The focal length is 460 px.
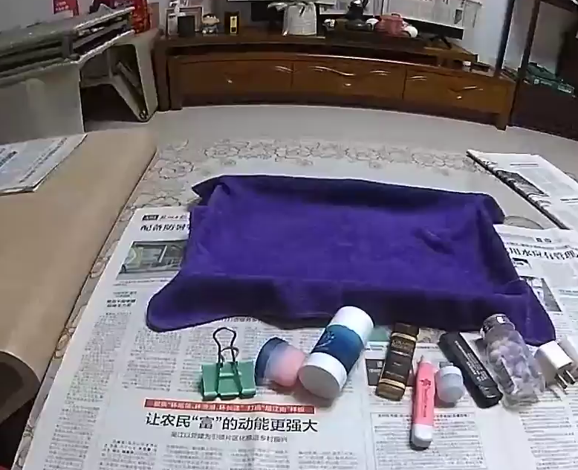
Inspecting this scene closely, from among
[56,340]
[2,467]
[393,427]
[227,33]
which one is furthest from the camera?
[227,33]

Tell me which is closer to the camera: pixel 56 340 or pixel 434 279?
pixel 56 340

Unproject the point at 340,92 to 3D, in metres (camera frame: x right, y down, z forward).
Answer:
(0.252, -0.738, 2.255)

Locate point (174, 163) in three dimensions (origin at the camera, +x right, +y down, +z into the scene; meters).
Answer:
(-0.180, -0.119, 0.709)

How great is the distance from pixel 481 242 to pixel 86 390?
449 millimetres

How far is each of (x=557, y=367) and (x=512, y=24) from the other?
2.658 metres

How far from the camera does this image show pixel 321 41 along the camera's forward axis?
2113mm

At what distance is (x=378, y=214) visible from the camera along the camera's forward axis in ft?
1.863

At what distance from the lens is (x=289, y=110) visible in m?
2.235

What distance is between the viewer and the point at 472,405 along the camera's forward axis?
333mm

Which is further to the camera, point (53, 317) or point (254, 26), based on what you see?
point (254, 26)

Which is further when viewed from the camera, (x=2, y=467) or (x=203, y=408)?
(x=2, y=467)

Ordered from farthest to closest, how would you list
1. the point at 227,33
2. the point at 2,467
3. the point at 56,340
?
the point at 227,33, the point at 2,467, the point at 56,340

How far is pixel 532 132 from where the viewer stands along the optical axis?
2.376m

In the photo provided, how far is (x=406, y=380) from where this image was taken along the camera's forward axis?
34.8cm

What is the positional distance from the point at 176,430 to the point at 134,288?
0.597ft

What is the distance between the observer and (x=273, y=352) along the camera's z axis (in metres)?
0.352

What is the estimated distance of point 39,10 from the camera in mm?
2190

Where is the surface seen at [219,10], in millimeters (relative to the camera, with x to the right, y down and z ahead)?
(-367, -1239, 2245)

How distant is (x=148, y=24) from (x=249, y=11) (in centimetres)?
53.5

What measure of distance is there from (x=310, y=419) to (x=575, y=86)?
111.27 inches

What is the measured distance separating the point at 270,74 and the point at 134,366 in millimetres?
2056

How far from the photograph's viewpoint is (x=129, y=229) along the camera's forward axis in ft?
1.791
